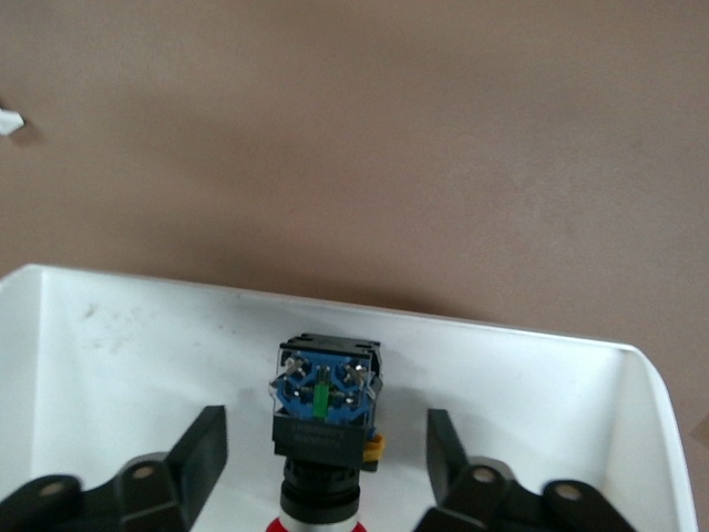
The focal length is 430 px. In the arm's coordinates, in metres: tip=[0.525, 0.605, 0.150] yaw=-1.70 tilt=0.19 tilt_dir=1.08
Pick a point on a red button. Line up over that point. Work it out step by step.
Red button: pixel (324, 394)
Where the gripper would land: (329, 422)
Offset right in the picture: about -0.002 m
Offset up in the picture: about 0.011 m
Picture right, in the arm's axes = (cos(yaw), sin(yaw)) = (cos(-1.70), sin(-1.70)) = (-0.129, -0.992)
Picture up, in the arm's axes = (-sin(yaw), cos(yaw)) = (0.992, -0.129)
Move = offset right * picture right + offset up * picture up = -0.002 * (-0.129, -0.992) + 0.011 * (0.992, -0.129) = (0.011, 0.001) m
Target = tip + move = (0.525, 0.605) + (0.011, 0.001) = (0.536, 0.606) m
Length of the move = sqrt(0.011^2 + 0.001^2) = 0.011 m
Already lined up (within 0.02 m)? 0.011 < 0.02, so yes
